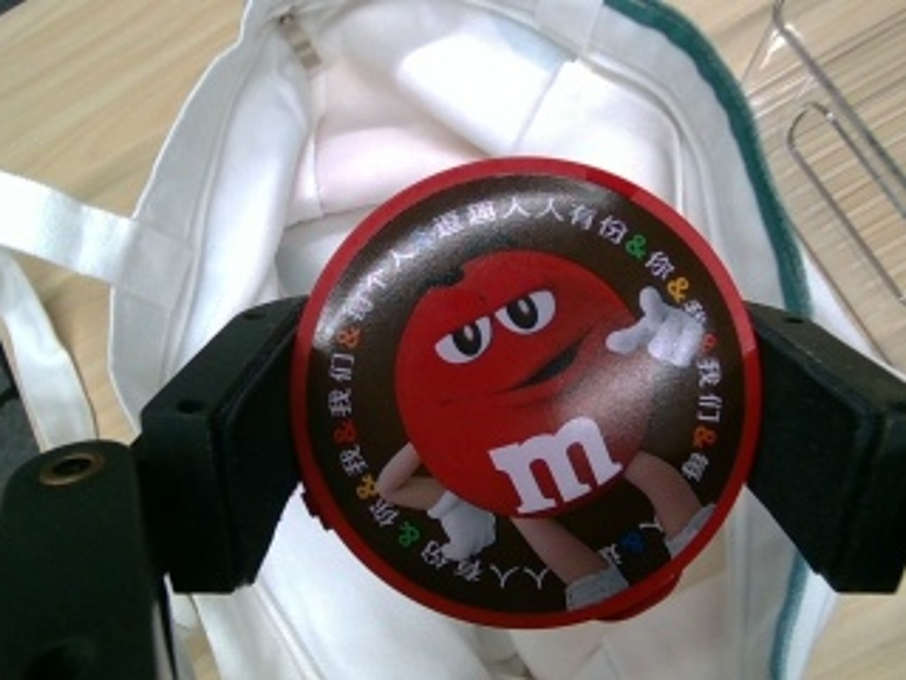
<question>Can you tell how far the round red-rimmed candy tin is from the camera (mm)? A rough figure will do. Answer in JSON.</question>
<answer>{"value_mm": 72}</answer>
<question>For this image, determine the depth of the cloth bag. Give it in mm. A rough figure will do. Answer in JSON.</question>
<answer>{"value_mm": 287}</answer>
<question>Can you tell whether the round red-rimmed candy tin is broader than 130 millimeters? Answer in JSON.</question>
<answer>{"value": false}</answer>
